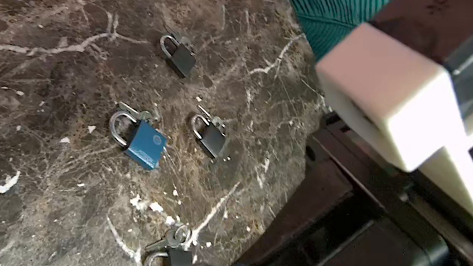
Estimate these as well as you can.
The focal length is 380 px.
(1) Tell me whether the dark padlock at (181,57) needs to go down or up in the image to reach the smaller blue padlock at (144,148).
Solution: down
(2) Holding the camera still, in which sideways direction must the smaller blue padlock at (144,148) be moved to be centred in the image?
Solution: right
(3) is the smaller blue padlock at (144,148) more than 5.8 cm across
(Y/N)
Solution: N
